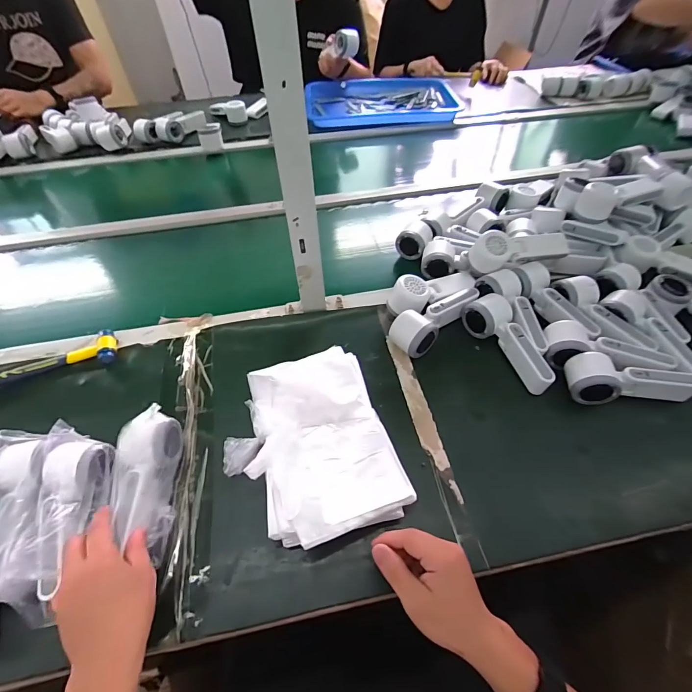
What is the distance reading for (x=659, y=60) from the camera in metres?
1.344

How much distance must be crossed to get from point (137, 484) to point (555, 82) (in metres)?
1.520

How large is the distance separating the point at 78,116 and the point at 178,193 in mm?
767

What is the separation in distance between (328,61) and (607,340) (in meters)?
1.131

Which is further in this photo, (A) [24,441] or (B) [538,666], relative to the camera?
(A) [24,441]

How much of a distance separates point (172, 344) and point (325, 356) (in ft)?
0.872

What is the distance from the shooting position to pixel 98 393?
0.553m

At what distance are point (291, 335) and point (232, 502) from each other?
0.256 meters

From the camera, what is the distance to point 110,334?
1.960 ft

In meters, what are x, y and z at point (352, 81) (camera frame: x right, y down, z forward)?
(0.021, -0.889, 1.262)

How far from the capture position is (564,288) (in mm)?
591

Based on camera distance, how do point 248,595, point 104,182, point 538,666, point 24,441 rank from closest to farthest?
point 538,666 → point 248,595 → point 24,441 → point 104,182

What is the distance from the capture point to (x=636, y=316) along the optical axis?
0.552 meters

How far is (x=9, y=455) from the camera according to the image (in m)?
0.429

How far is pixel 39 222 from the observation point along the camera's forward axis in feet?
4.112

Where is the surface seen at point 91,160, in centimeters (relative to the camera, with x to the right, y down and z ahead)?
(-70.5, -51.2, 104.0)

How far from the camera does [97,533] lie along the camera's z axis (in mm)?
357

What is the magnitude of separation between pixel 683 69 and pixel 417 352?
4.704 feet

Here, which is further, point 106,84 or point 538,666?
point 106,84

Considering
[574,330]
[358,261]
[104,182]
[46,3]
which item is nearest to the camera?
[574,330]

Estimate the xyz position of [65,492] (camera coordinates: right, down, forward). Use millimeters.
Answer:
(-308, 161, 414)

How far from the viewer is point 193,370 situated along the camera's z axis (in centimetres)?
56.1
